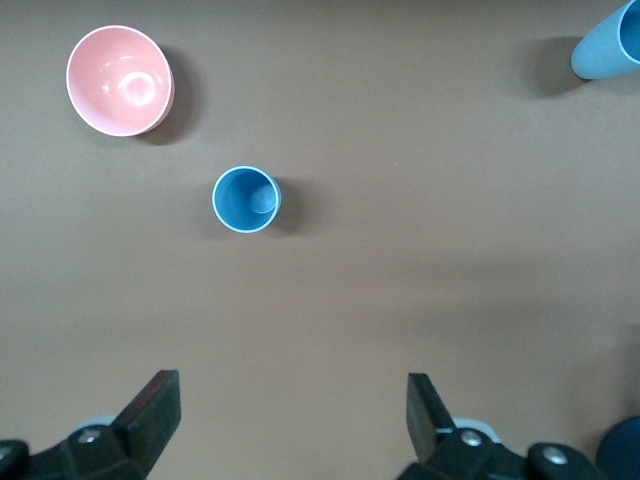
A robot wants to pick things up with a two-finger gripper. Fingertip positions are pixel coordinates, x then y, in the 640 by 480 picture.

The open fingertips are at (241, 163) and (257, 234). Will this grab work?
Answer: Yes

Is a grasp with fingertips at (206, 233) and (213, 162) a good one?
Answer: No

